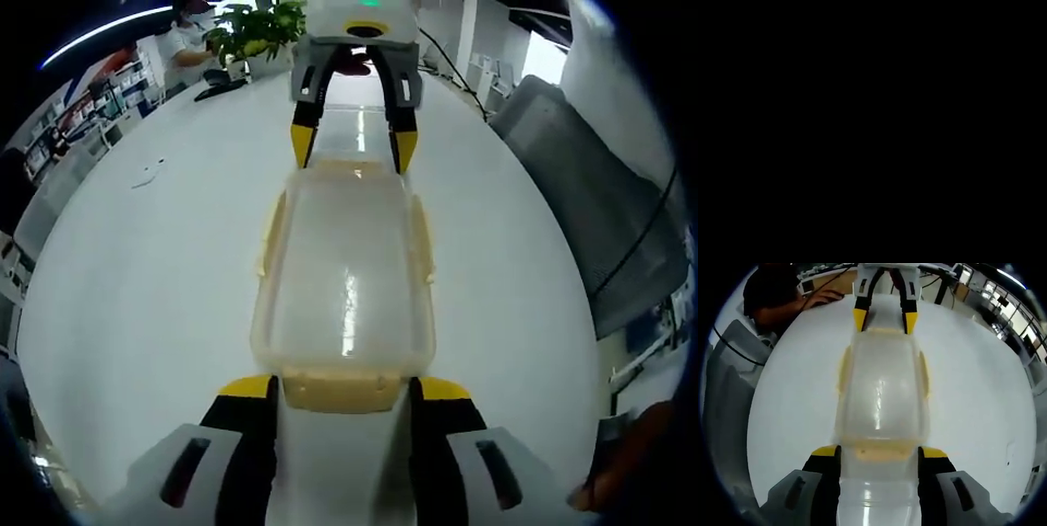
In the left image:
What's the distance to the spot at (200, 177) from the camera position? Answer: Estimated at 8.7 in.
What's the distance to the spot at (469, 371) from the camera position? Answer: Estimated at 4.8 in.
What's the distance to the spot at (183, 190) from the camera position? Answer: Estimated at 8.3 in.
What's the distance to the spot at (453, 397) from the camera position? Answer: Estimated at 3.1 in.
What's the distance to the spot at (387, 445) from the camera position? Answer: Estimated at 4.0 in.
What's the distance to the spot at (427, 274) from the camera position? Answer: Estimated at 5.9 in.
